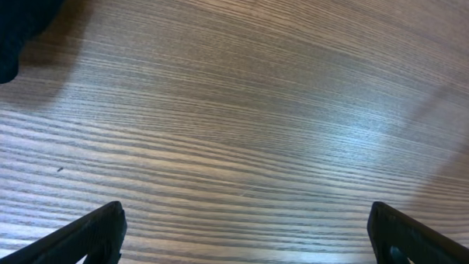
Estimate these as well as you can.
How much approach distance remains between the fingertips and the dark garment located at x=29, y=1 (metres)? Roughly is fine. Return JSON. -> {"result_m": 0.10}
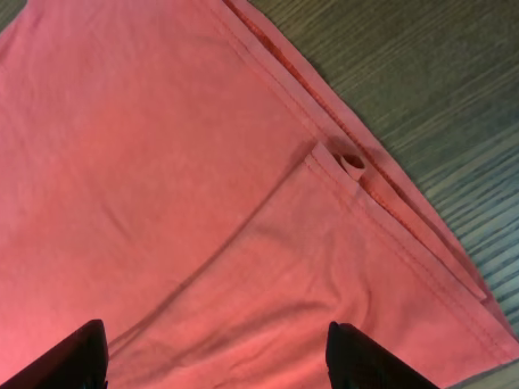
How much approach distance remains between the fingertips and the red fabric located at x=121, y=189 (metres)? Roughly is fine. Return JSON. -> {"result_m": 0.17}
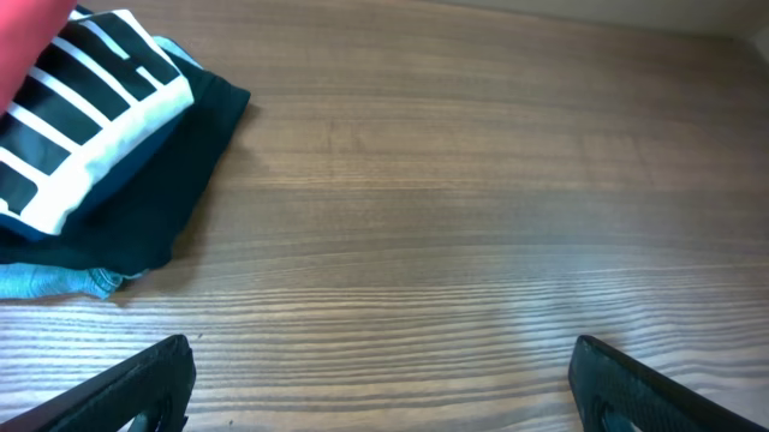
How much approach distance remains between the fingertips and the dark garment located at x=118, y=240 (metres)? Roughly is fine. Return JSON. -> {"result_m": 0.20}
